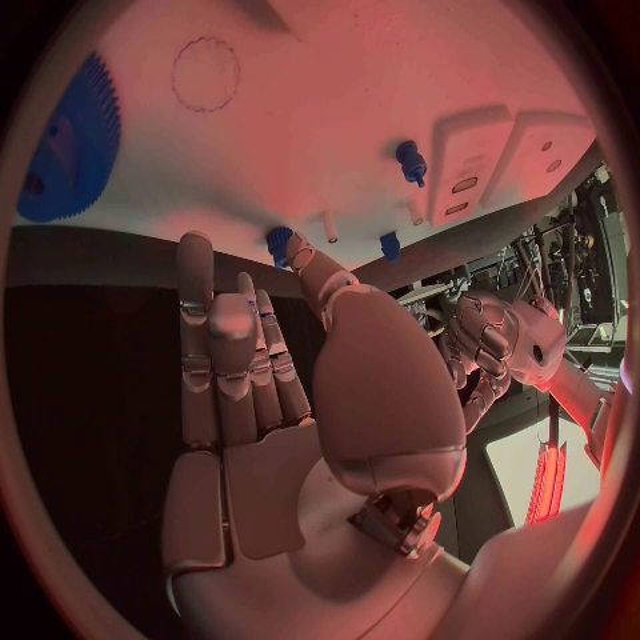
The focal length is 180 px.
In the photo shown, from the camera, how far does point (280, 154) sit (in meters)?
0.070

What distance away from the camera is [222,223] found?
9.9 centimetres

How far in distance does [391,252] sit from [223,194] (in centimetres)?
16.2

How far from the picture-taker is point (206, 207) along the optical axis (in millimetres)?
82

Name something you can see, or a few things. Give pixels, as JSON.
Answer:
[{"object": "blue gear", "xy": [67, 140]}]

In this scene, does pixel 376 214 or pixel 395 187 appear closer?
pixel 395 187

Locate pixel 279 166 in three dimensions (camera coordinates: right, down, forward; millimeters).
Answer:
(-18, -62, 76)

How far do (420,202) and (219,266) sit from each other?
19.0 cm

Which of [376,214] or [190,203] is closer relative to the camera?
[190,203]

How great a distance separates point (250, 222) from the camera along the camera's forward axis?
109 millimetres

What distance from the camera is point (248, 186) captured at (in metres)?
0.082

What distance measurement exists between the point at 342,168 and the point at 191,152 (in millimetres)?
77

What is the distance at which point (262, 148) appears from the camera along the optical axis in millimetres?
64

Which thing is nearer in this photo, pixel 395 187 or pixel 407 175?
pixel 407 175

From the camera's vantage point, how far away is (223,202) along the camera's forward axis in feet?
0.277

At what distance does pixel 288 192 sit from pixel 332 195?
30mm

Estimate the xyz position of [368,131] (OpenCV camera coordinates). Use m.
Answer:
(0.026, -0.073, 0.066)

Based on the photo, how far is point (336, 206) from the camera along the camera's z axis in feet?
0.390
